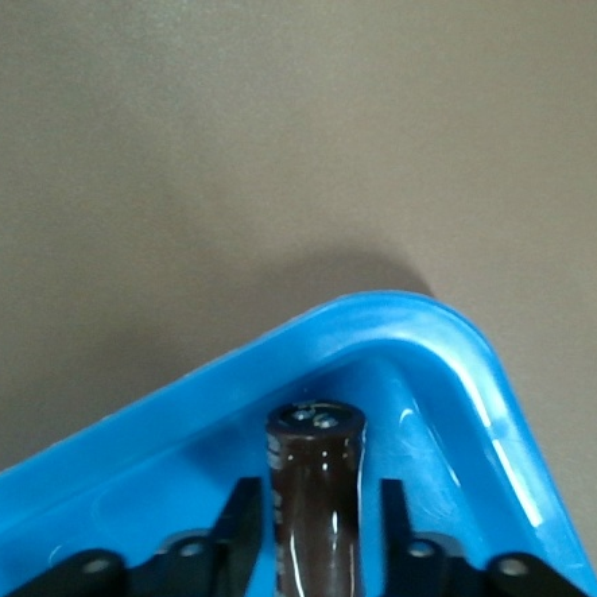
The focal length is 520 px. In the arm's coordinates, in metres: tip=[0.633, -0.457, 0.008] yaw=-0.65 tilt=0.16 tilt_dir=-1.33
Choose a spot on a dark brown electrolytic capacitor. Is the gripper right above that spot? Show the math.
Dark brown electrolytic capacitor: pixel (313, 437)
Spot straight below the gripper: (319, 526)
Gap right in the picture ≈ -0.003 m
Gap up in the picture ≈ 0.043 m
Picture right, in the arm's axes = (cos(yaw), sin(yaw)) = (cos(-0.65), sin(-0.65)) = (0.796, -0.605)
Picture up, in the arm's axes = (-sin(yaw), cos(yaw)) = (0.605, 0.796)
Move = gap right · picture right + gap up · picture up = -0.003 · (0.796, -0.605) + 0.043 · (0.605, 0.796) = (0.024, 0.036) m
Target = tip + move = (0.633, -0.457) + (0.024, 0.036) = (0.657, -0.421) m
Distance to move = √(0.024² + 0.036²) = 0.043 m
Lined up (within 0.02 m)? 0.043 ≥ 0.02, so no
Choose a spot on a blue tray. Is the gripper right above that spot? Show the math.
Blue tray: pixel (462, 400)
Spot straight below the gripper: (319, 526)
Gap right in the picture ≈ 0.040 m
Gap up in the picture ≈ 0.045 m
Picture right, in the arm's axes = (cos(yaw), sin(yaw)) = (cos(-0.65), sin(-0.65)) = (0.796, -0.605)
Picture up, in the arm's axes = (-sin(yaw), cos(yaw)) = (0.605, 0.796)
Move = gap right · picture right + gap up · picture up = 0.040 · (0.796, -0.605) + 0.045 · (0.605, 0.796) = (0.059, 0.012) m
Target = tip + move = (0.633, -0.457) + (0.059, 0.012) = (0.692, -0.445) m
Distance to move = √(0.059² + 0.012²) = 0.060 m
Lined up (within 0.02 m)? 0.060 ≥ 0.02, so no
